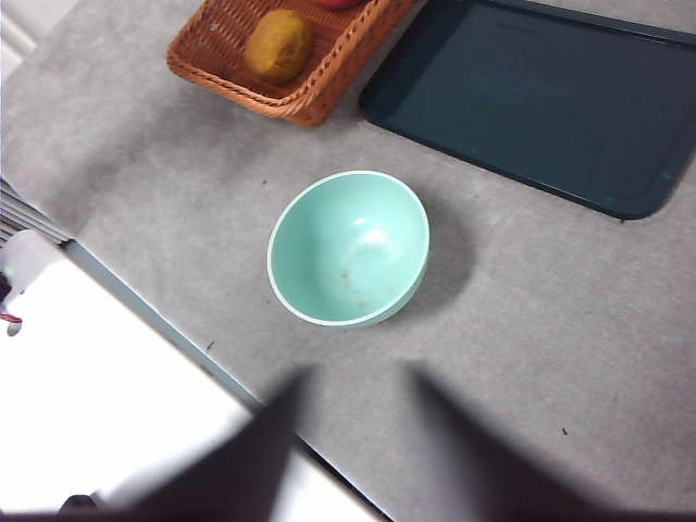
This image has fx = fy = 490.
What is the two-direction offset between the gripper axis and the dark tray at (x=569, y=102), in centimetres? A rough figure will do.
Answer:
Aligning the claw with the dark tray at (x=569, y=102) in the gripper frame takes 17 centimetres to the right and 5 centimetres up.
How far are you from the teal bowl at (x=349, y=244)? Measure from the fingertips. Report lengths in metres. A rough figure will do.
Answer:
The fingertips are 0.28 metres from the teal bowl at (x=349, y=244).
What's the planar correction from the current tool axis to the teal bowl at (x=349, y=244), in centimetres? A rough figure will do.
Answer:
To center the teal bowl at (x=349, y=244) on the tool axis, the gripper moves 1 centimetre to the left and 6 centimetres down.
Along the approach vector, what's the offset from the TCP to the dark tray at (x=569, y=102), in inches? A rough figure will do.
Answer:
12 inches forward.
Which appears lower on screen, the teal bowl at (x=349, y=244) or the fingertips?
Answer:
In the camera image, the fingertips appear lower than the teal bowl at (x=349, y=244).
